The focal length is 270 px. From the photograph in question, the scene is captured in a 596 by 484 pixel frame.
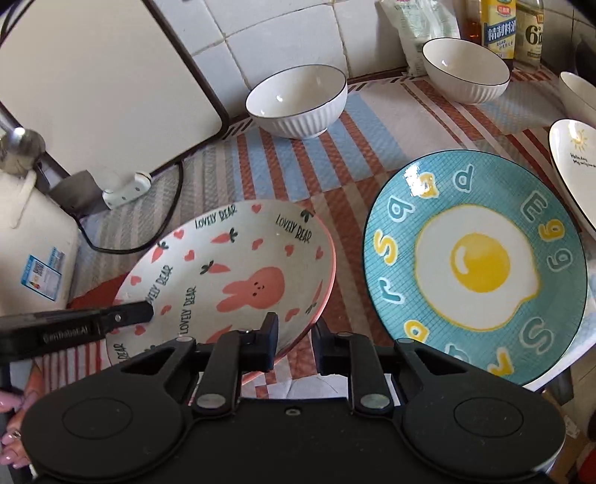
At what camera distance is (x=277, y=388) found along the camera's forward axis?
20.0 cm

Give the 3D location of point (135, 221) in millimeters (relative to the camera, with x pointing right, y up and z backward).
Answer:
(-218, 53, -341)

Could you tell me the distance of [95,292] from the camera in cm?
31.6

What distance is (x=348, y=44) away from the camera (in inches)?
11.92

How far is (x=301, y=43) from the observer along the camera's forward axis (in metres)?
0.294

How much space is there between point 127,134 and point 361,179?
1.032 feet

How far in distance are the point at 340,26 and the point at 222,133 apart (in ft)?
0.743

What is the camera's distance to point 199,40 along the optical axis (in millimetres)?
258

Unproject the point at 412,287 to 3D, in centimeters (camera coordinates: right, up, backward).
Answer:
(8.8, -2.1, -19.2)

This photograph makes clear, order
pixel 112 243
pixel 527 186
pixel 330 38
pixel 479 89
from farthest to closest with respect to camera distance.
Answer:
pixel 112 243, pixel 330 38, pixel 479 89, pixel 527 186

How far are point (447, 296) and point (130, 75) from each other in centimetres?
40.7

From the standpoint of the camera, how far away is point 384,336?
0.629 ft

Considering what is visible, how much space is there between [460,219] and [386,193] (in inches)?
2.76

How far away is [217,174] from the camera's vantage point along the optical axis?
1.070ft

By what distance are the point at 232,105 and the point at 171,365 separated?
39.1cm

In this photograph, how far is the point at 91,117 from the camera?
0.267 m

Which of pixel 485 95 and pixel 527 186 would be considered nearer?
pixel 527 186

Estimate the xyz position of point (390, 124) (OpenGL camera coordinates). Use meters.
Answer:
(0.112, 0.156, -0.280)

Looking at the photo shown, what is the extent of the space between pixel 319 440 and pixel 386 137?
29.9 cm

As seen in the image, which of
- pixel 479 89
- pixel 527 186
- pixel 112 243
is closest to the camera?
pixel 527 186

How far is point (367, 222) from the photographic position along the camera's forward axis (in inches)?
7.77

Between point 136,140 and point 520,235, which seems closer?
point 520,235

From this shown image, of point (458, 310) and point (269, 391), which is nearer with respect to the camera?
point (458, 310)
